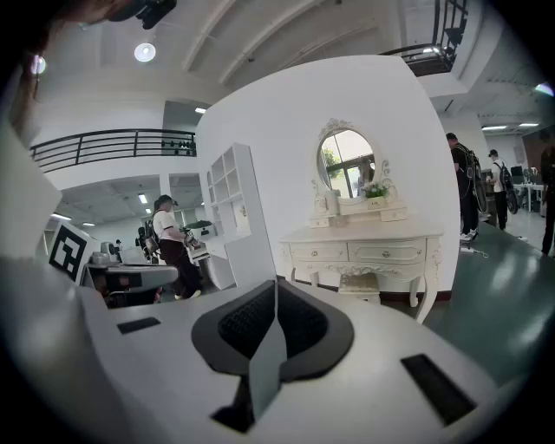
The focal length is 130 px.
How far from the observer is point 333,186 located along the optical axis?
103.6cm

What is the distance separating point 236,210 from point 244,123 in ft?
4.29

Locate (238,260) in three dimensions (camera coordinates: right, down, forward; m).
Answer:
(-0.421, 0.441, 1.335)

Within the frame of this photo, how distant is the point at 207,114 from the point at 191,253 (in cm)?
302.7

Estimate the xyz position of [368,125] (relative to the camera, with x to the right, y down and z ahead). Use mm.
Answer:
(660, -693, 732)

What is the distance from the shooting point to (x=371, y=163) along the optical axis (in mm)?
806

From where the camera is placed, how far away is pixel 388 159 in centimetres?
71.2

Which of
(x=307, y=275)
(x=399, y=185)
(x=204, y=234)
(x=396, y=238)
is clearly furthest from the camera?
(x=204, y=234)

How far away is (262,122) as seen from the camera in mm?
1385

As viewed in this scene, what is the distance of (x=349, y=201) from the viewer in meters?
0.95

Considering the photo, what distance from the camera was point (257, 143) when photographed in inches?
59.57

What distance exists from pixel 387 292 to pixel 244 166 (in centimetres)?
198.7

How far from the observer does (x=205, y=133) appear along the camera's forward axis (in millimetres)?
2466

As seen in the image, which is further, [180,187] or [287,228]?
[180,187]

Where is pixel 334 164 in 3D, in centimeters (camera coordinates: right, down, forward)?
(46.1, -45.5, 99.0)

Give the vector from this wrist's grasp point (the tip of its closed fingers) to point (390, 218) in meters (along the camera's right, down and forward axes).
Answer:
(0.728, -0.061, 0.588)

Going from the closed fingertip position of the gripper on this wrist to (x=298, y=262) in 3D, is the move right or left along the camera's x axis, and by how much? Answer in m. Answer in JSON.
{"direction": "right", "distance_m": 0.149}

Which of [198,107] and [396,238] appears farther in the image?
[198,107]

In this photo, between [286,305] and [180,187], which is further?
[180,187]

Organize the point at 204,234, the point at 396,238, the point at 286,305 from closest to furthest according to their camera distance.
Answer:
the point at 286,305
the point at 396,238
the point at 204,234

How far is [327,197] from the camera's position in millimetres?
978

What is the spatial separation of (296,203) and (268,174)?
501 mm

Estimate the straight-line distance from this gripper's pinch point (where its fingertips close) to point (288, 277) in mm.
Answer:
984

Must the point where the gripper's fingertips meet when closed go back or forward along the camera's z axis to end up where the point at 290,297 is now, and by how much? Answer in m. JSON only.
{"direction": "back", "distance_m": 0.020}

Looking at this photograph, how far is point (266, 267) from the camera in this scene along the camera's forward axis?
1617 mm

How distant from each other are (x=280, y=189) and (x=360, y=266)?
107.2 cm

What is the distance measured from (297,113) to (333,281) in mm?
1709
